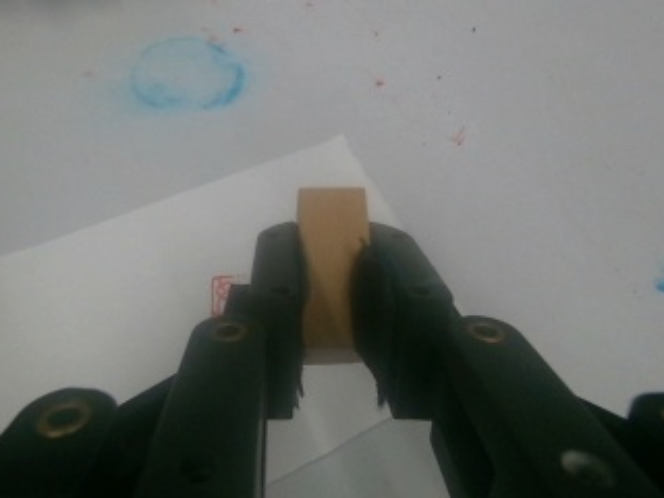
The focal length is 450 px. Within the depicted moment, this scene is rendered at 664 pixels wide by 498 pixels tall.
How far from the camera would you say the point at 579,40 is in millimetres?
241

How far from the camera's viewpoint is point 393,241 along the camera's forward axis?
0.321 feet

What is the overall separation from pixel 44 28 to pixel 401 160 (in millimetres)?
170

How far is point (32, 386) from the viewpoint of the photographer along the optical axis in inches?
5.02

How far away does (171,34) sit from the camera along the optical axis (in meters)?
0.20

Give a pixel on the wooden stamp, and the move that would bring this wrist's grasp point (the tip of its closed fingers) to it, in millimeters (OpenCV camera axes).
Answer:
(330,272), offset (0, -1, -15)

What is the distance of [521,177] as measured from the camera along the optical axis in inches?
7.60

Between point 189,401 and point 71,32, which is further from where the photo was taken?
point 71,32

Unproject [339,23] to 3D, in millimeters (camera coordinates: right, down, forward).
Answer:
(3, -110, 220)

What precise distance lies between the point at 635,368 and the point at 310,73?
170mm

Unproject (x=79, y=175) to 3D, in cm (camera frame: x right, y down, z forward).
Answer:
(-9.5, -2.8, 16.2)

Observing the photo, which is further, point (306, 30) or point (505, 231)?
point (306, 30)

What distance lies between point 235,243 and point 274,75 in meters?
0.09

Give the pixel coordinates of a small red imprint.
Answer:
(223,293)

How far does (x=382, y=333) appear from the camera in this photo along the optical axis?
83 millimetres

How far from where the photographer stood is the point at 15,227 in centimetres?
14.9

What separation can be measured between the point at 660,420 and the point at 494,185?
137mm

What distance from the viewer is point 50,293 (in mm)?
141

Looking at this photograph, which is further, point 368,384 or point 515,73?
point 515,73
